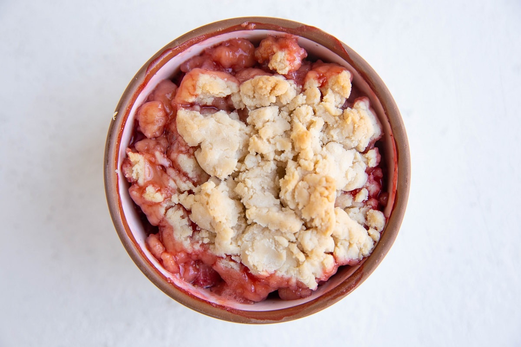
From the look of it, the dessert in bowl @ x=257, y=169 is 18 centimeters from the camera.
From the look of it, the ceramic bowl @ x=166, y=69 is 19 centimeters from the camera.
From the look of it, the surface at x=515, y=142 is 23 centimeters from the camera.
From the look of it, the surface at x=456, y=112 is 23 centimeters from the camera.
From the look of it, the surface at x=443, y=155 is 23 centimeters from the camera.
From the look of it, the surface at x=216, y=165 is 18 centimeters from the camera.
